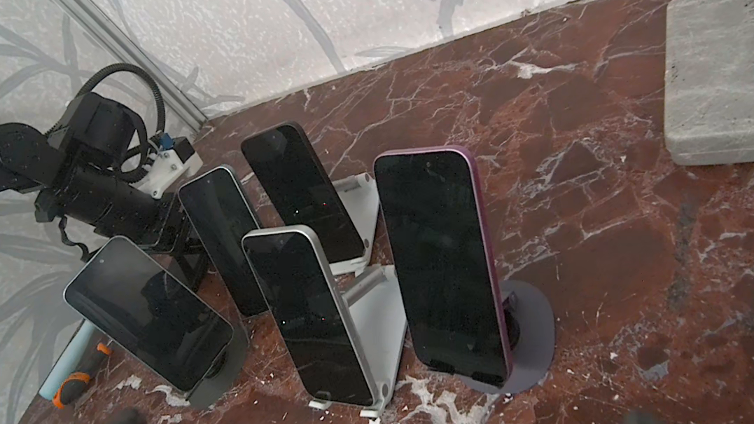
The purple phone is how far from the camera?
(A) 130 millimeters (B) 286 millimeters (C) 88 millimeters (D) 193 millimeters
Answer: (B)
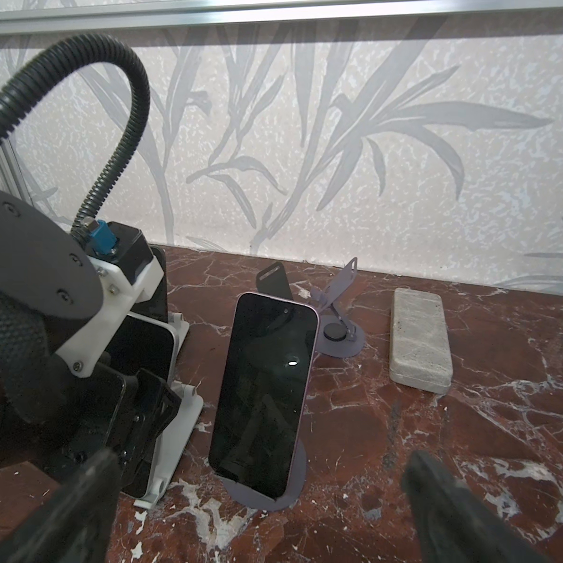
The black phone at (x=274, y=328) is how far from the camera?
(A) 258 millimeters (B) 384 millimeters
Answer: (A)
